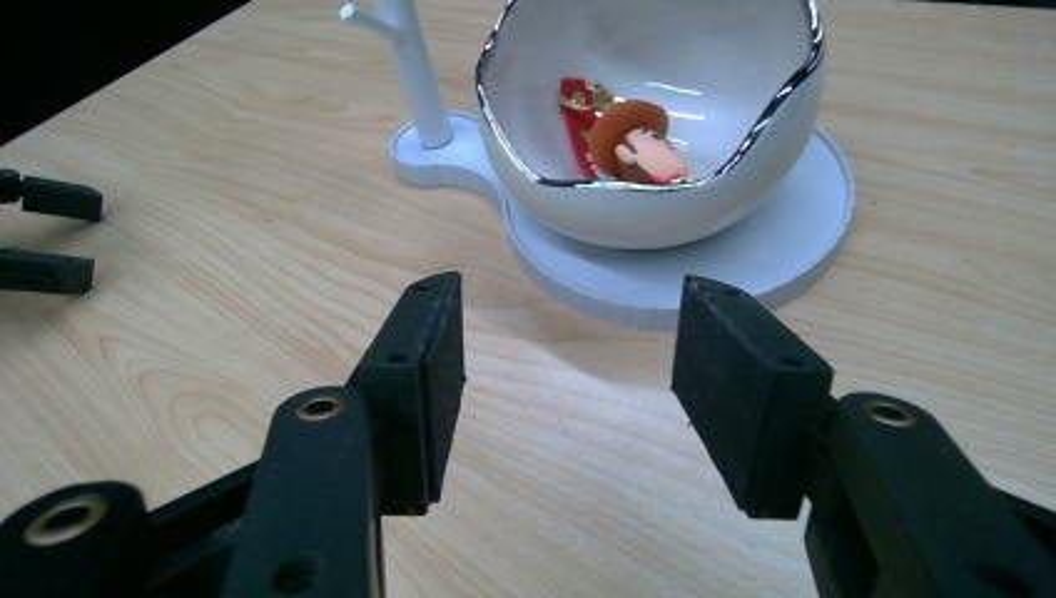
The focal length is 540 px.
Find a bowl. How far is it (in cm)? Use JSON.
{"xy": [721, 58], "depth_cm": 24.4}
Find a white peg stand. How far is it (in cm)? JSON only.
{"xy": [768, 255], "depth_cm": 23.1}
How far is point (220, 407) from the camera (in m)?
0.248
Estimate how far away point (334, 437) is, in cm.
6.4
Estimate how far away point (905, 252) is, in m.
0.236
